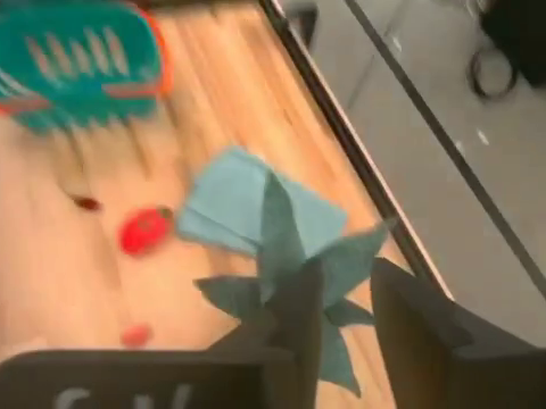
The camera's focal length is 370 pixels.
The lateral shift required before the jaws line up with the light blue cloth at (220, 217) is 14.8 cm left.
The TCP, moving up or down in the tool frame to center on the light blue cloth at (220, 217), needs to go 14.2 cm down.
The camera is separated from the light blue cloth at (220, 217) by 52.1 cm.
